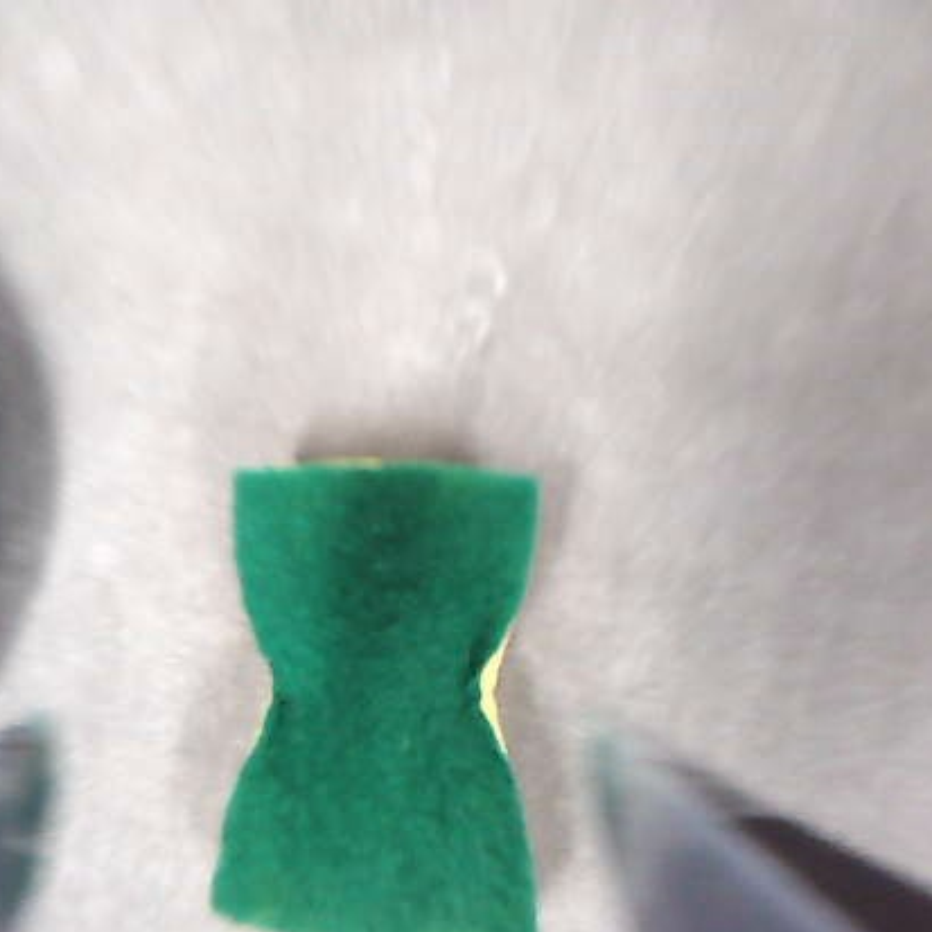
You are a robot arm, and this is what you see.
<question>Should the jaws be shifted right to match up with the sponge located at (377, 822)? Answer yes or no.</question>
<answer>yes</answer>
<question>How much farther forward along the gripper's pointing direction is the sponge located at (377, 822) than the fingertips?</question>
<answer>around 55 millimeters</answer>
